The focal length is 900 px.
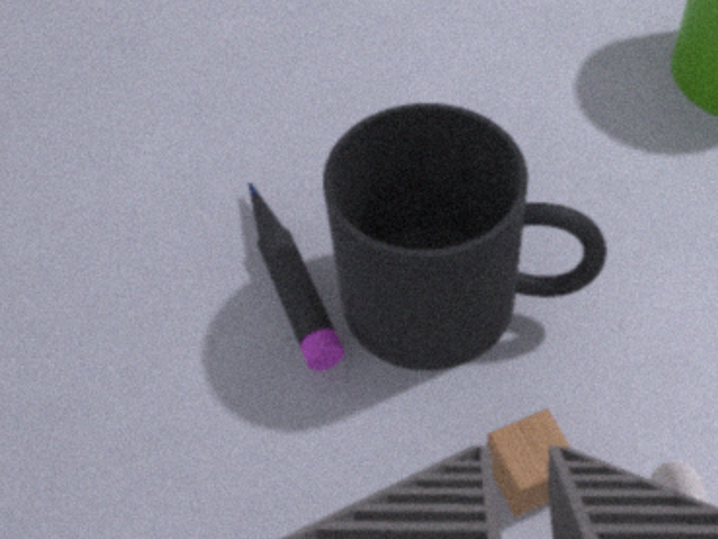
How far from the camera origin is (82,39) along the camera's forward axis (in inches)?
22.16

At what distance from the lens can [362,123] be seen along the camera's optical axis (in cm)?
38.3

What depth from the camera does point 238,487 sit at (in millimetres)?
384

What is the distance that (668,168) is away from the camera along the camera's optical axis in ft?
1.540

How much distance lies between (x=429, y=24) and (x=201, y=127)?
0.154m

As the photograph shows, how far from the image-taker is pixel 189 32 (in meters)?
0.561

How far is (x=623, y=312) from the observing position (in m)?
0.419

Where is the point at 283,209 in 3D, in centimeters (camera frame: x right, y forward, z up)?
(-3.9, 47.2, 3.1)

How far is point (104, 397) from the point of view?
16.32 inches

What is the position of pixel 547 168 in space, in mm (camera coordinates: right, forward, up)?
(101, 476, 54)

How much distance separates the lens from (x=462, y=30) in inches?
21.50

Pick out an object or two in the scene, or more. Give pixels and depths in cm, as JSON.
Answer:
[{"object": "cube", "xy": [524, 460], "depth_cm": 35.1}, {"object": "marker", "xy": [296, 288], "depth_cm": 42.0}, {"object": "mug", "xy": [438, 203], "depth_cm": 43.6}]
